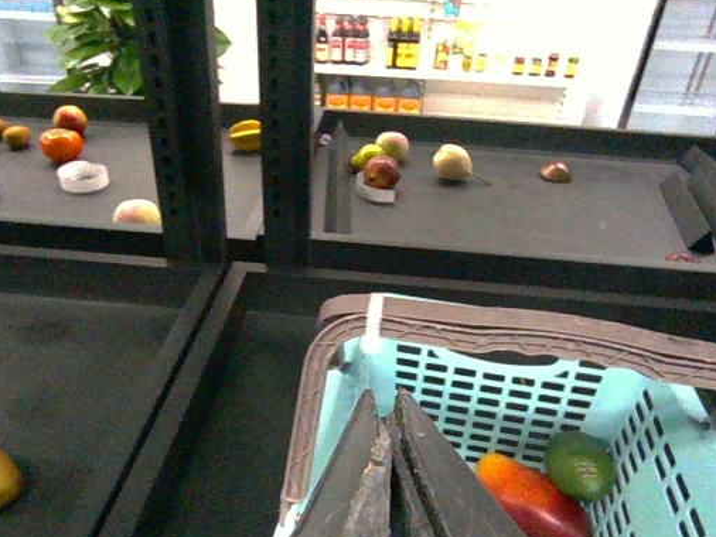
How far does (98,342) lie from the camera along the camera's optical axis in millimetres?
753

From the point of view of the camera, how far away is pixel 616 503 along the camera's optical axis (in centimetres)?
48.6

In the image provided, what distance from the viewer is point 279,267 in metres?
0.831

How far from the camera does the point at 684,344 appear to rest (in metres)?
0.309

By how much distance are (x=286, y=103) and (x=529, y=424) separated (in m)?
0.473

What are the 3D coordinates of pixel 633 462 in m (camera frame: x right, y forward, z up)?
(0.233, 0.478, -0.165)

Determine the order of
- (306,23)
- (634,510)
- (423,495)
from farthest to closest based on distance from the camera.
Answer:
(306,23)
(634,510)
(423,495)

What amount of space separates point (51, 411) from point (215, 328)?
0.697ft

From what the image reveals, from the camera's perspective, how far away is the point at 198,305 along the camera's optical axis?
2.430 ft

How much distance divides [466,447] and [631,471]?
0.157 m

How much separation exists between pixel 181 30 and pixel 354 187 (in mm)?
634

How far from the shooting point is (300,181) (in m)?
0.771

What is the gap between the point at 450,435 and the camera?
0.575 m

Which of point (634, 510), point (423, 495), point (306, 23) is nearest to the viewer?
point (423, 495)

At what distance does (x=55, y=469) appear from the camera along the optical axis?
56.6 cm

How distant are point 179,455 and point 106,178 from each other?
85.8 cm

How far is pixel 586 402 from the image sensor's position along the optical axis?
53.1 cm

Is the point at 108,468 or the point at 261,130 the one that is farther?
the point at 261,130

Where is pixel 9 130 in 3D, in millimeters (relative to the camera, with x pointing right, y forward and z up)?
(-863, 1369, 342)

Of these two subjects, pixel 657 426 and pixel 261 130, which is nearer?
pixel 657 426

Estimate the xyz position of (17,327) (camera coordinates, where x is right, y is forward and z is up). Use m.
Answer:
(-0.483, 0.776, -0.083)

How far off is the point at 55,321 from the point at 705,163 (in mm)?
1476
